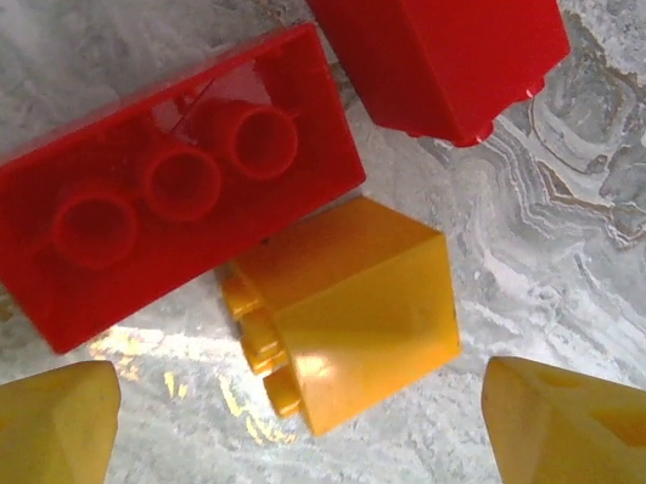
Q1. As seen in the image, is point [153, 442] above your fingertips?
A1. No.

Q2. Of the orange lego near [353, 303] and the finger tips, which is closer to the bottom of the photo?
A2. The finger tips are nearer the bottom of the photo than the orange lego near [353, 303].

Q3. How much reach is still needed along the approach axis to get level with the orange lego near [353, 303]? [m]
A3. Looks like 0.006 meters.

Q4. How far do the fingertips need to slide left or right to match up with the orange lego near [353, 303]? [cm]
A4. Best guess: 1.0 centimeters right.

